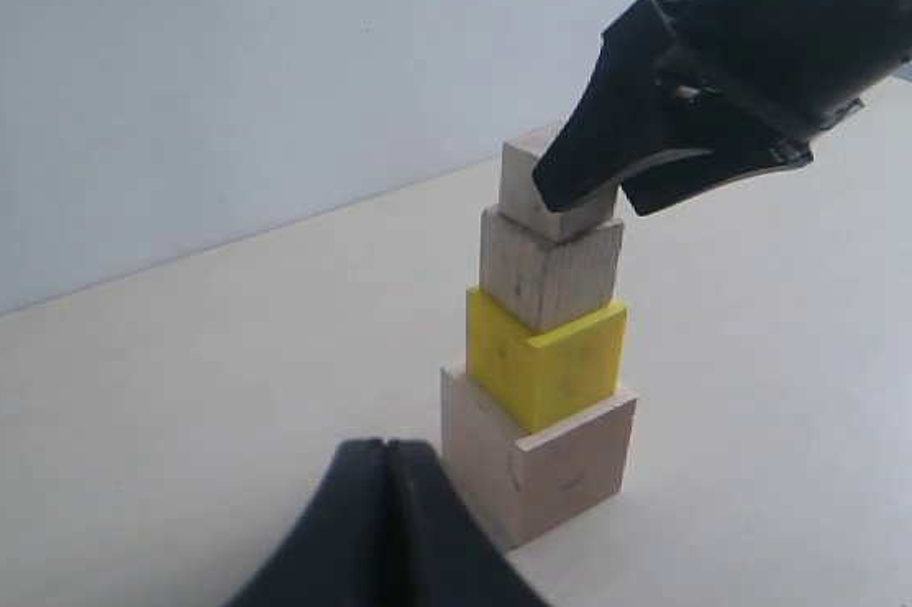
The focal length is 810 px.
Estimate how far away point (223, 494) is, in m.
0.464
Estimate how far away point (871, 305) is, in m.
0.585
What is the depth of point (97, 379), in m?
0.544
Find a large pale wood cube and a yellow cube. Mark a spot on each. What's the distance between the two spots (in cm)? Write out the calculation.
Large pale wood cube: at (524, 484), depth: about 39.9 cm
Yellow cube: at (545, 378), depth: about 37.4 cm
Gap across the image: about 5.6 cm
Depth gap = 39.9 - 37.4 = 2.5 cm
Total distance = sqrt(gap across the image^2 + depth gap^2) = sqrt(5.6^2 + 2.5^2) = 6.1 cm
